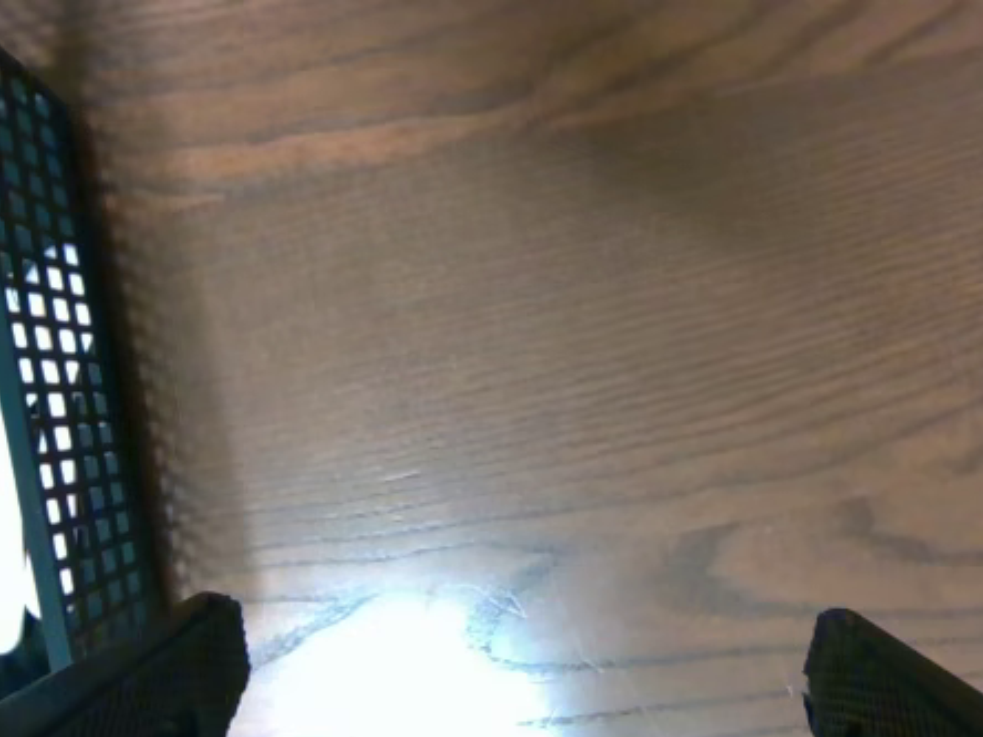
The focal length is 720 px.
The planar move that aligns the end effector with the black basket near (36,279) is 0.176 m to the left and 0.002 m up.
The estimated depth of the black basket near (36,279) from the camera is 0.257 m.
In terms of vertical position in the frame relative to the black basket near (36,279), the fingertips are further down.
